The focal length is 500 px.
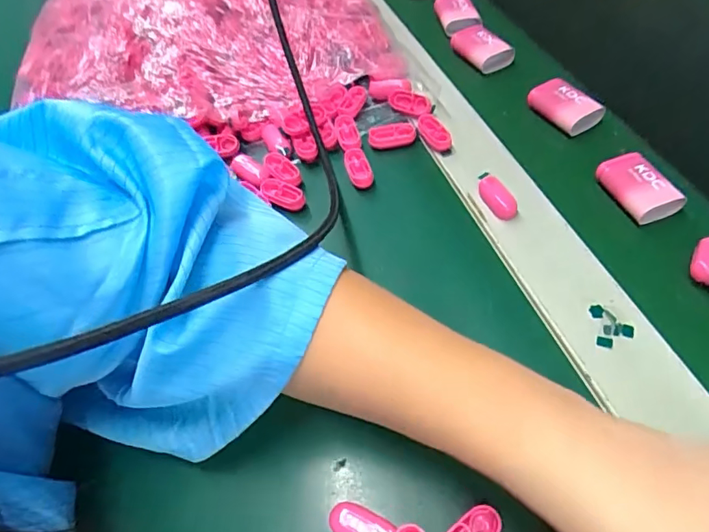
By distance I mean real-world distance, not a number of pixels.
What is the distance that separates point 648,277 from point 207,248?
0.254 meters

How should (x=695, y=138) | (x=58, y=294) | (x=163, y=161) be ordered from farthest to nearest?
(x=695, y=138)
(x=163, y=161)
(x=58, y=294)

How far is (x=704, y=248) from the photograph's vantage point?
0.914 feet

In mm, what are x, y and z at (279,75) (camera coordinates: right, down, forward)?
(-53, -138, 375)

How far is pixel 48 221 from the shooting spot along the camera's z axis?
19.3 cm

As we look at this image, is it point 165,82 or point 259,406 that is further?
point 165,82

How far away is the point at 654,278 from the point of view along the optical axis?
0.289 meters

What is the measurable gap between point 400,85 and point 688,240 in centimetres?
23.2

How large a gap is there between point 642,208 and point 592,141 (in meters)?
0.082

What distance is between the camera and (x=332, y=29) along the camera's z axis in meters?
0.382

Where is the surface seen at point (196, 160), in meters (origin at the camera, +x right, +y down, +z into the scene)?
(-0.065, -0.043, 0.213)

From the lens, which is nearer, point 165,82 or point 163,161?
point 163,161

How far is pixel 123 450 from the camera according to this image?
24.4cm

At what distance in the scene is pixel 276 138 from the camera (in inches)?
14.61

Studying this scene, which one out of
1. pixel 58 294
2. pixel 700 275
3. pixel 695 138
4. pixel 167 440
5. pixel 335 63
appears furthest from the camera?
pixel 695 138

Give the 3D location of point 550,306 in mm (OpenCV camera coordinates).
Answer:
(113, 24, 276)

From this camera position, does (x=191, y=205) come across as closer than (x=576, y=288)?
Yes

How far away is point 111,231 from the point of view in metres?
0.203

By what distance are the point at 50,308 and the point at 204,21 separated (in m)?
0.281

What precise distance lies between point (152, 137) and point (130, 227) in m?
0.038

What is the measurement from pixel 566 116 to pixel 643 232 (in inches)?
4.13

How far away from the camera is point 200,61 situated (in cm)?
38.0

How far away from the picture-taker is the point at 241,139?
0.383m
